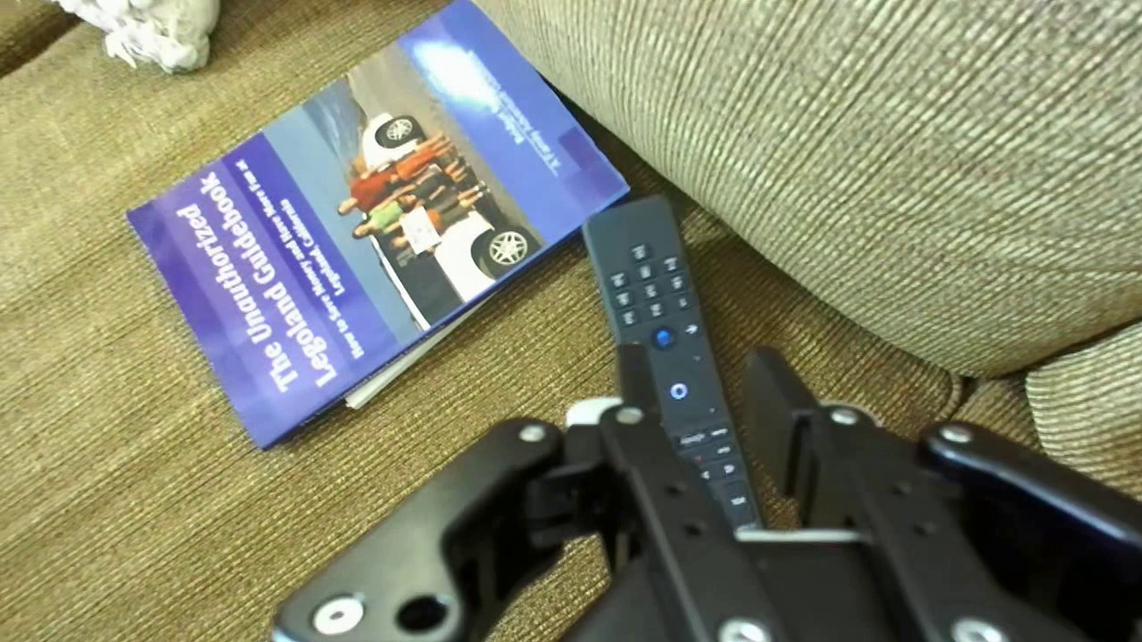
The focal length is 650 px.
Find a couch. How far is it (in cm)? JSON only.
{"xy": [881, 144], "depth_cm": 21.3}
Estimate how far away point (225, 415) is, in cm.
34.2
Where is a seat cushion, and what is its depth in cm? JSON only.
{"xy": [172, 524], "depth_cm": 33.1}
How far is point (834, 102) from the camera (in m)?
0.211
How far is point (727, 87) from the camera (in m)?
0.235
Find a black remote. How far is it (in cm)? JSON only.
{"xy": [632, 237], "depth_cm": 33.2}
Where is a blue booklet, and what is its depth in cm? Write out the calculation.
Position in the image: (339, 237)
Endpoints: (195, 334), (557, 99)
Size in the image = √((557 - 195)² + (334 - 99)²) = 432 px
True size ≈ 22.7 cm
Distance = focal length × true size / size in the image = 650 × 22.7 / 432 = 34.2 cm
